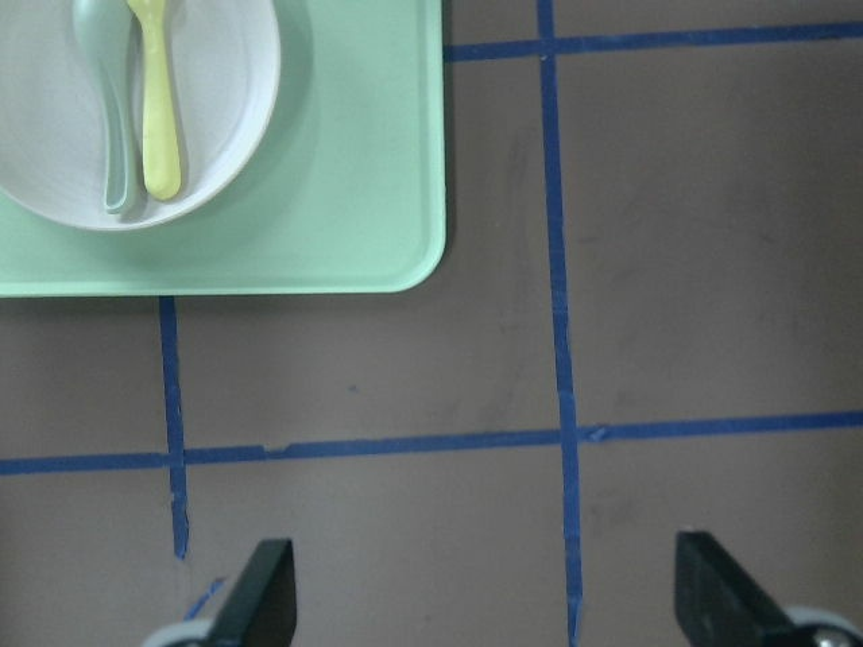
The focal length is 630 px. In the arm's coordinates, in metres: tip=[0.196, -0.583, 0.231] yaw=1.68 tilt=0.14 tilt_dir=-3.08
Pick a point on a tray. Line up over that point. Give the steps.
Tray: pixel (333, 209)
Spot straight below the gripper: (455, 433)
Offset right in the picture ≈ -0.072 m
Offset up in the picture ≈ 0.139 m
Picture right, in the arm's axes = (cos(yaw), sin(yaw)) = (cos(1.68), sin(1.68)) = (-0.109, 0.994)
Picture up, in the arm's axes = (-sin(yaw), cos(yaw)) = (-0.994, -0.109)
Move = offset right · picture right + offset up · picture up = -0.072 · (-0.109, 0.994) + 0.139 · (-0.994, -0.109) = (-0.130, -0.087) m
Goal = tip + move = (0.196, -0.583) + (-0.130, -0.087) = (0.066, -0.670) m
Length of the move = √((-0.130)² + (-0.087)²) = 0.156 m
Lined up already (within 0.02 m)? 0.156 ≥ 0.02, so no
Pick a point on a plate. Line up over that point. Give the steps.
Plate: pixel (225, 47)
Spot straight below the gripper: (455, 433)
Offset right in the picture ≈ -0.135 m
Offset up in the picture ≈ 0.238 m
Picture right, in the arm's axes = (cos(yaw), sin(yaw)) = (cos(1.68), sin(1.68)) = (-0.109, 0.994)
Picture up, in the arm's axes = (-sin(yaw), cos(yaw)) = (-0.994, -0.109)
Move = offset right · picture right + offset up · picture up = -0.135 · (-0.109, 0.994) + 0.238 · (-0.994, -0.109) = (-0.222, -0.160) m
Goal = tip + move = (0.196, -0.583) + (-0.222, -0.160) = (-0.026, -0.743) m
Length of the move = √((-0.222)² + (-0.160)²) = 0.274 m
Lined up already (within 0.02 m)? 0.274 ≥ 0.02, so no
